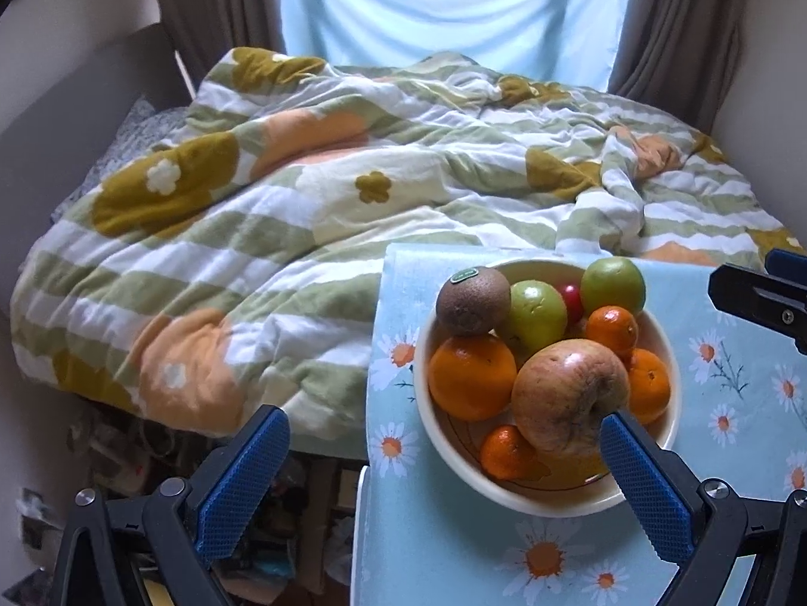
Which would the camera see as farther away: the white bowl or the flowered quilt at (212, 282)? flowered quilt
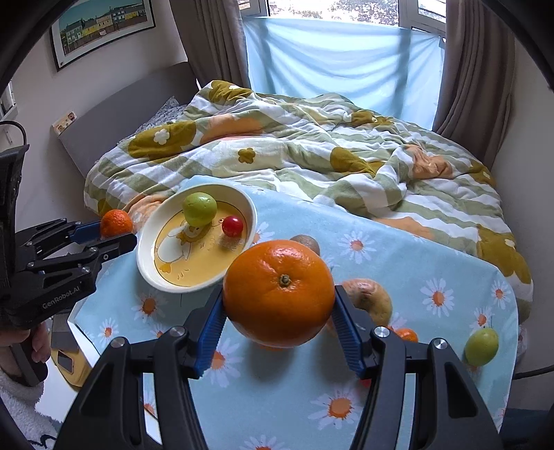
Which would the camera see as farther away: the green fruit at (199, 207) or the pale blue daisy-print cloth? green fruit
